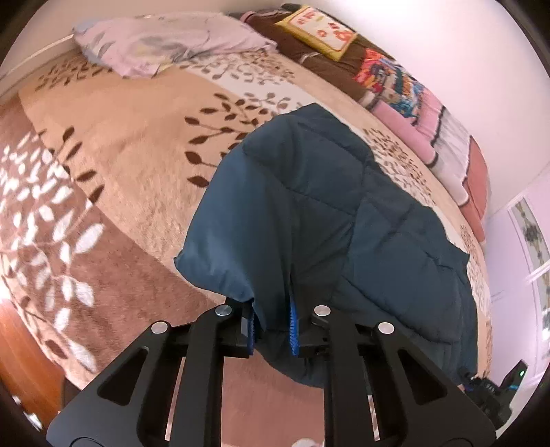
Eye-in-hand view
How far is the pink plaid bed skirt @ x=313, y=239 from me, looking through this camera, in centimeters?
I can't find the pink plaid bed skirt in this picture.
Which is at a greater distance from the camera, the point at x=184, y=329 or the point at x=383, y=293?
The point at x=383, y=293 is the more distant one.
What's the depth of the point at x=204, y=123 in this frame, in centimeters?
I'd estimate 28.1 cm.
